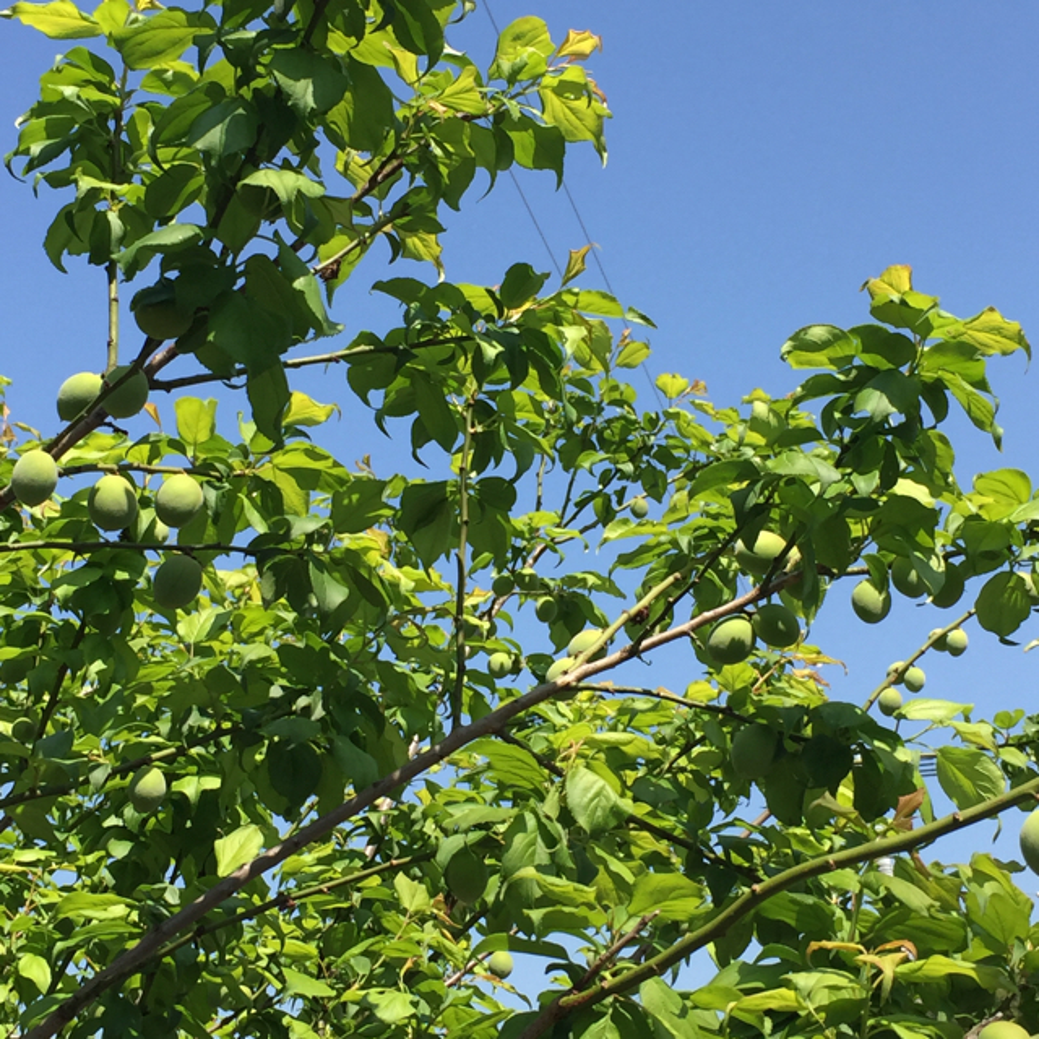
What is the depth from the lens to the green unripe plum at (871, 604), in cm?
266.4
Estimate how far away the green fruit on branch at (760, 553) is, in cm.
244.7
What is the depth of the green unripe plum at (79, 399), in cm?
234.6
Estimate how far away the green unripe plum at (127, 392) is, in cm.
216.8
